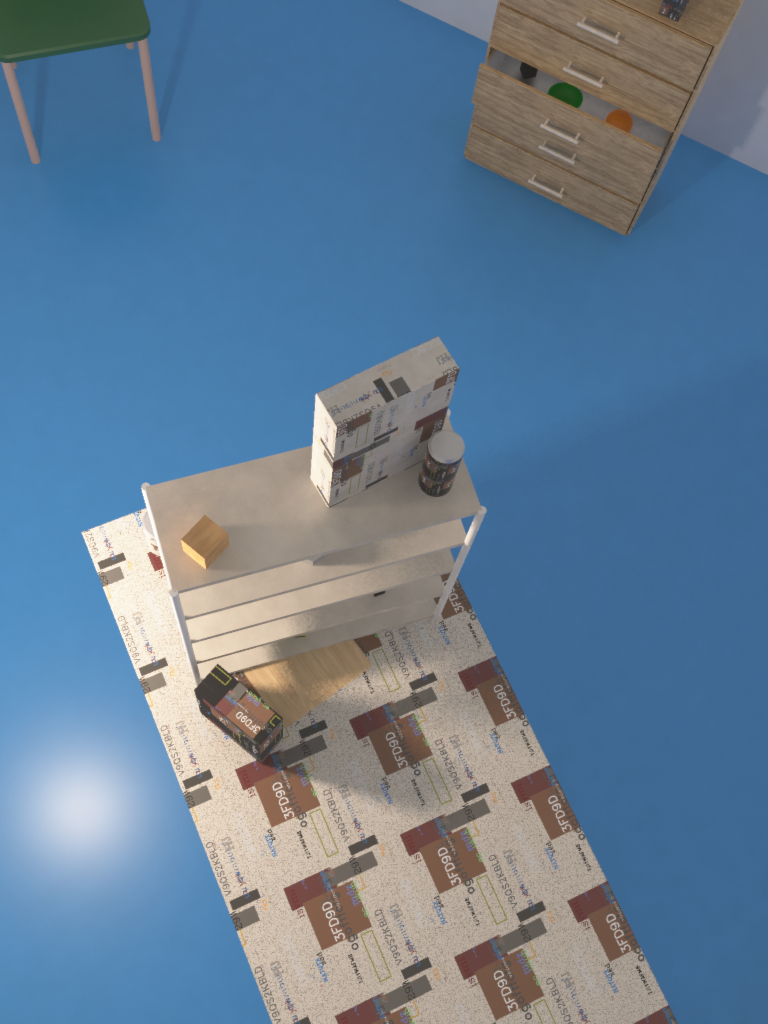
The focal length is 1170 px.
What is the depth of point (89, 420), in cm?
331.8
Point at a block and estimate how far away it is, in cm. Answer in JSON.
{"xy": [205, 541], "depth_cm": 166.7}
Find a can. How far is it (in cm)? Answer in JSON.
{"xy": [441, 463], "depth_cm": 165.6}
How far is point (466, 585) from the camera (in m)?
3.23
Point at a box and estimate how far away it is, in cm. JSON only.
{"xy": [380, 420], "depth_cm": 155.3}
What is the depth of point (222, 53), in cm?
384.1
